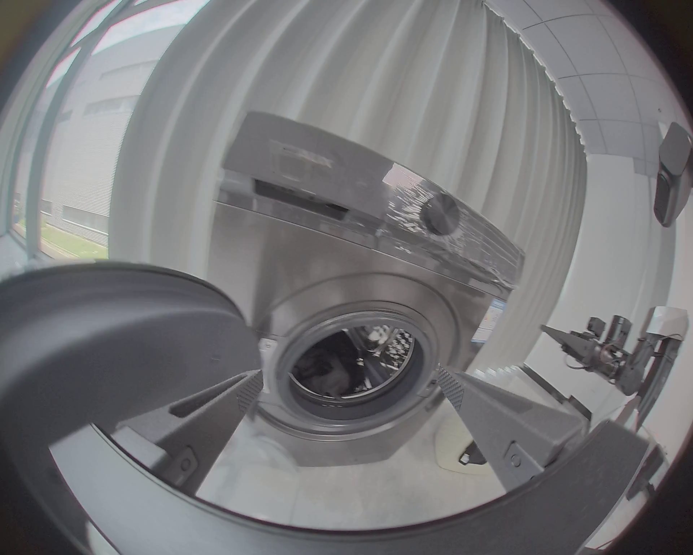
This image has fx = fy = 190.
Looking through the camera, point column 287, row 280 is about 24 cm away.
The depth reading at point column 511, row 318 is 114 cm.
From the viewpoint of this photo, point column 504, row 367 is 140 cm away.
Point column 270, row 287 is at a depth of 24 cm.
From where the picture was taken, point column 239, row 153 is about 17 cm away.
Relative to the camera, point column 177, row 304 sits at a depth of 11 cm.
